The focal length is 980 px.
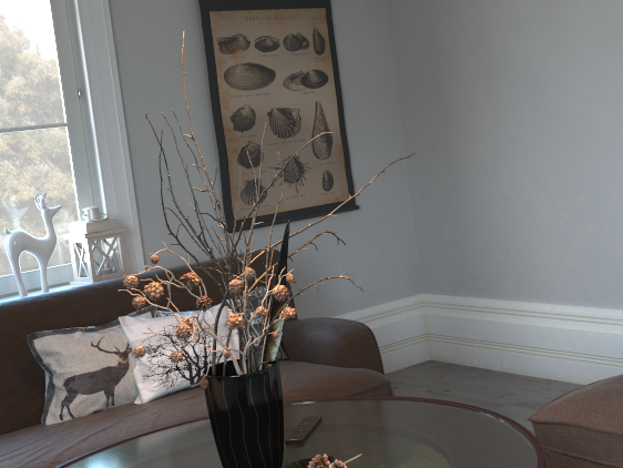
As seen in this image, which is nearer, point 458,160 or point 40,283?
point 40,283

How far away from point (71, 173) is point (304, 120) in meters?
1.19

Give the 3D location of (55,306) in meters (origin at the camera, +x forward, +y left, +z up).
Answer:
(3.61, 0.92, -0.26)

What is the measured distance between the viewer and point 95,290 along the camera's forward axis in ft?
12.2

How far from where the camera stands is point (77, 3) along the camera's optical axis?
167 inches

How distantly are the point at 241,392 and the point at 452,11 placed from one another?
10.1 feet

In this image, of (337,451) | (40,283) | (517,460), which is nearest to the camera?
(517,460)

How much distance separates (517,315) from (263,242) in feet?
4.21

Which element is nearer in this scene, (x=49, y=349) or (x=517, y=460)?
(x=517, y=460)

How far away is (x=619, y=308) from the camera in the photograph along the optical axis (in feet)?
14.0

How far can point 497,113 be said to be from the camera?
4.68 meters

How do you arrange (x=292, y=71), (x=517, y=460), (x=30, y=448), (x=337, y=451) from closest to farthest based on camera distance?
(x=517, y=460)
(x=337, y=451)
(x=30, y=448)
(x=292, y=71)

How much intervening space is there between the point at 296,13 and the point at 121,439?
265 centimetres

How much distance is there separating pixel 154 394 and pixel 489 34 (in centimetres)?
236

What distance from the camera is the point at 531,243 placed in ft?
15.2

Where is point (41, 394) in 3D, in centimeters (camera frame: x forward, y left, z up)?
(351, 94, -56)

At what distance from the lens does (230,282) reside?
2265 millimetres

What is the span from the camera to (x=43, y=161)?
4.23 metres

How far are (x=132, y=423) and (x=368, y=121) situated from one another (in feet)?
8.04

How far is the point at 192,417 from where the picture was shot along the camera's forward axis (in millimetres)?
3198

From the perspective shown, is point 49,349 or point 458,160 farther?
point 458,160

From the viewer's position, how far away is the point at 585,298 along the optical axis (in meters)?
4.42

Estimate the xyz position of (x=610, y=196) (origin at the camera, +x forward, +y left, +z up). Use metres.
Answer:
(4.20, -1.30, 0.16)
